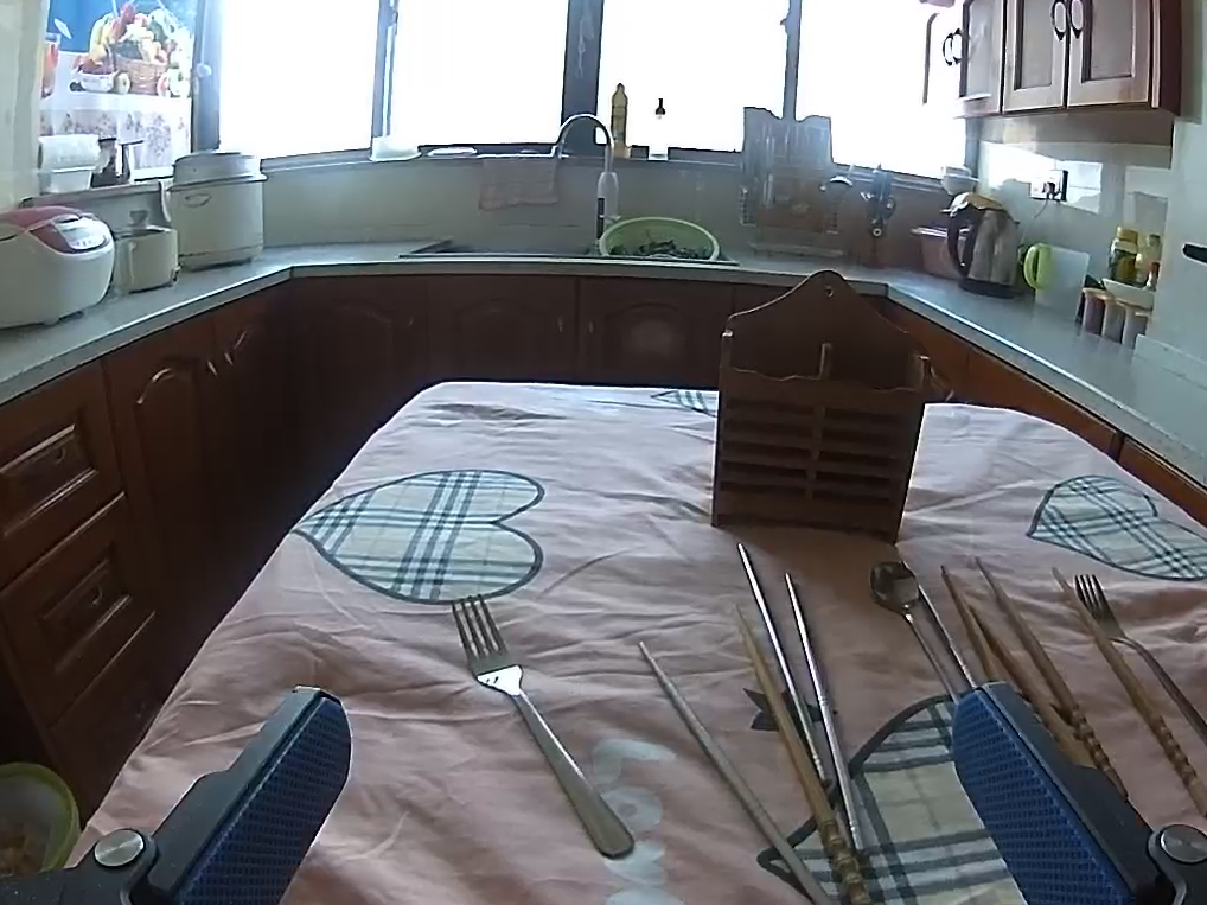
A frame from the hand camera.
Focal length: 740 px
If the camera image were flipped horizontally, on which side of the rice cooker at pixel (33, 287) would the spoon at pixel (895, 587) appear, left or right? Answer: left
To shift a zoomed-in viewing window from the spoon at pixel (895, 587) over to the rice cooker at pixel (33, 287), would the window move left or right? Answer: left
Sweeping your gaze up the frame from its lower edge, which would you notice first, the rice cooker at pixel (33, 287) or the spoon at pixel (895, 587)? Answer: the spoon
Would the rice cooker at pixel (33, 287) need a longer hook than the spoon at pixel (895, 587) to pull it in to the camera? Answer: yes
If rows were numbered upward starting from the bottom edge, which of the rice cooker at pixel (33, 287) or the spoon at pixel (895, 587) would be in a higher-numbered row? Answer: the rice cooker
Would the fork at pixel (487, 656) need a longer hook than the rice cooker at pixel (33, 287) to pull it in to the camera? Answer: no
